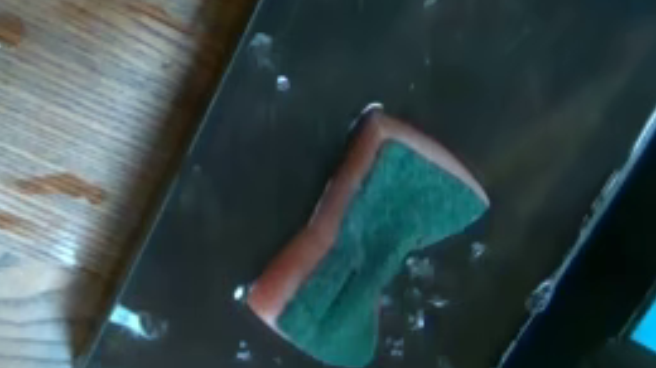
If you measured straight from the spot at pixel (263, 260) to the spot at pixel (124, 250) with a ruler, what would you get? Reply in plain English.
distance from the spot at pixel (263, 260) to the spot at pixel (124, 250) is roughly 5.6 centimetres
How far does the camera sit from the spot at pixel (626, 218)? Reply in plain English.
The camera is separated from the spot at pixel (626, 218) by 35.6 centimetres.
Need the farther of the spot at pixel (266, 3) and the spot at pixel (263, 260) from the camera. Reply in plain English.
Checking the spot at pixel (266, 3) against the spot at pixel (263, 260), the farther from the camera turns out to be the spot at pixel (263, 260).
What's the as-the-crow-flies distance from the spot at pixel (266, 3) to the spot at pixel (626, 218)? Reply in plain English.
The distance of the spot at pixel (266, 3) from the spot at pixel (626, 218) is about 17.2 centimetres.
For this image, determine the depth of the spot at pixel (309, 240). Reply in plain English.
The spot at pixel (309, 240) is at a depth of 32.5 centimetres.
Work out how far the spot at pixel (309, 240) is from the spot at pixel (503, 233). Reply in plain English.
The 3D distance between the spot at pixel (309, 240) and the spot at pixel (503, 233) comes to 8.5 centimetres.
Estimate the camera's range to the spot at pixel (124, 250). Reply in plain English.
The z-distance from the camera to the spot at pixel (124, 250) is 32.2 centimetres.
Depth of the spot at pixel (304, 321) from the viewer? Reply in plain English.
From the lens, the spot at pixel (304, 321) is about 32.8 centimetres away.
